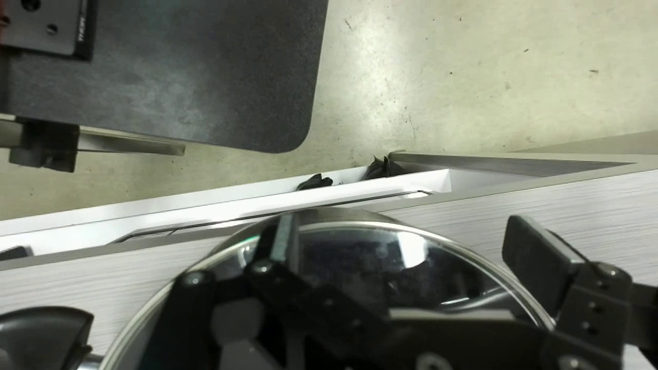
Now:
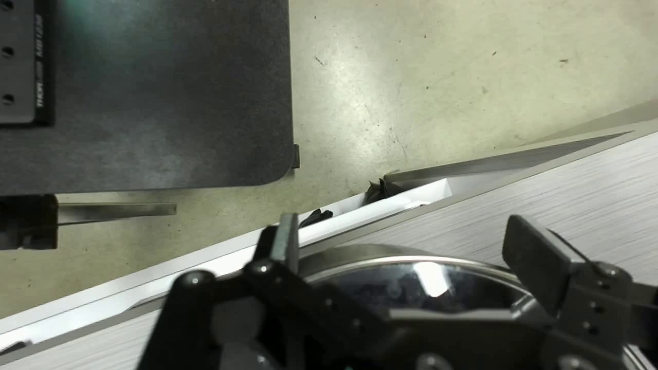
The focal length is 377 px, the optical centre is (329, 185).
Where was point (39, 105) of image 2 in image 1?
[80, 39]
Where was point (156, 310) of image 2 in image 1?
[159, 247]
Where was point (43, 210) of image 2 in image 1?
[66, 136]
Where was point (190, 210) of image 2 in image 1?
[195, 151]
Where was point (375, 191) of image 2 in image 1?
[378, 167]
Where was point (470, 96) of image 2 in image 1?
[492, 90]
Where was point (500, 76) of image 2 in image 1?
[526, 75]
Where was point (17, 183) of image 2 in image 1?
[50, 110]
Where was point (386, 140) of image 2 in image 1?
[399, 118]
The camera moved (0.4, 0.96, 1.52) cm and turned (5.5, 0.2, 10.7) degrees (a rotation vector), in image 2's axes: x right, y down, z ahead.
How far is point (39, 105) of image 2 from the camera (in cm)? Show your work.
Same point in image 1: (80, 39)
Lens distortion: small
Without the rotation = (80, 39) rotated by (-5.5, -0.2, -10.7) degrees = (66, 126)
Parallax in x = 66 - 39 = 27 px
Pixels from centre = 66 - 329 = -263 px
Depth = (focal length × move right - pixels from centre × move ahead) / parallax = (377 × 0.4 - (-263) × 1.52) / 27 = (150.8 - (-399.76)) / 27 = 550.56 / 27 = 20.4 cm
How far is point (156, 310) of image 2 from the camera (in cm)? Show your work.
Same point in image 1: (159, 247)
Lens distortion: small
Without the rotation = (159, 247) rotated by (-5.5, -0.2, -10.7) degrees = (171, 317)
Parallax in x = 171 - 156 = 15 px
Pixels from centre = 171 - 329 = -158 px
Depth = (focal length × move right - pixels from centre × move ahead) / parallax = (377 × 0.4 - (-158) × 1.52) / 15 = (150.8 - (-240.16)) / 15 = 390.96 / 15 = 26.1 cm
